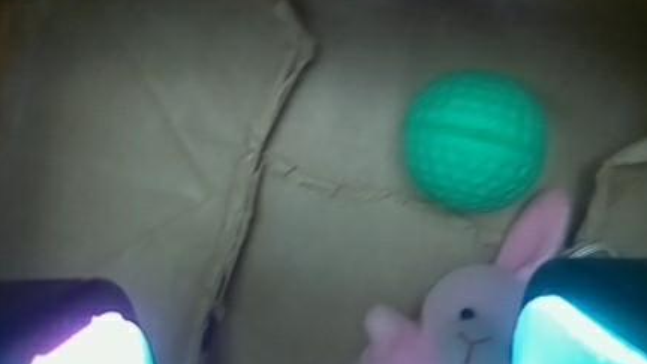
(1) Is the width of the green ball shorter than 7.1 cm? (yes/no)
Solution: yes
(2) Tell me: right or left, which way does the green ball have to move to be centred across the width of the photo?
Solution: left
